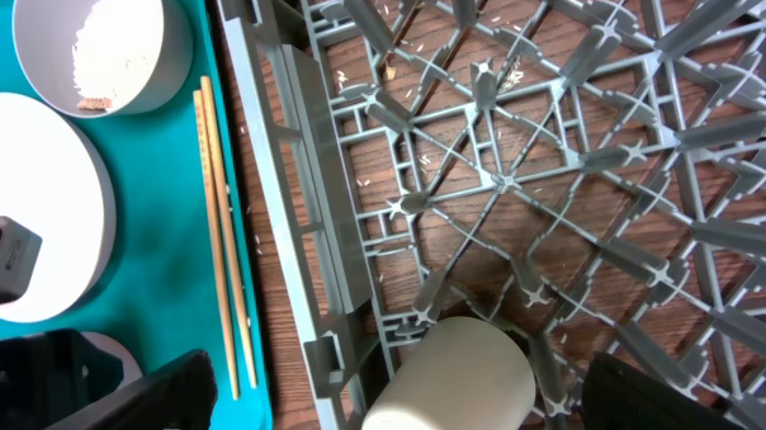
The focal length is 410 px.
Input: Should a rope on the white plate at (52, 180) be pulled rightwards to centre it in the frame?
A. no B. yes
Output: B
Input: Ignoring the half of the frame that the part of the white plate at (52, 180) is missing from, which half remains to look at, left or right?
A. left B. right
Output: A
